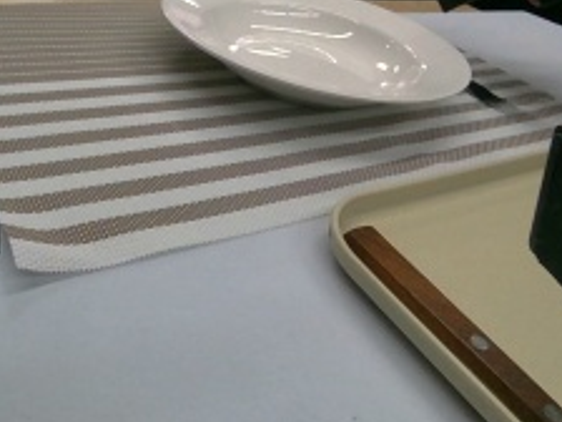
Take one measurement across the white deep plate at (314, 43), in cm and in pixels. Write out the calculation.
True size ≈ 19.6 cm
Edge pixels: (164, 9), (464, 84)
Size in pixels = √((464 − 164)² + (84 − 9)²) = 309 px
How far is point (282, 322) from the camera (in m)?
0.192
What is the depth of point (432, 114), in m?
0.374
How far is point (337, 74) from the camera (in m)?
0.397
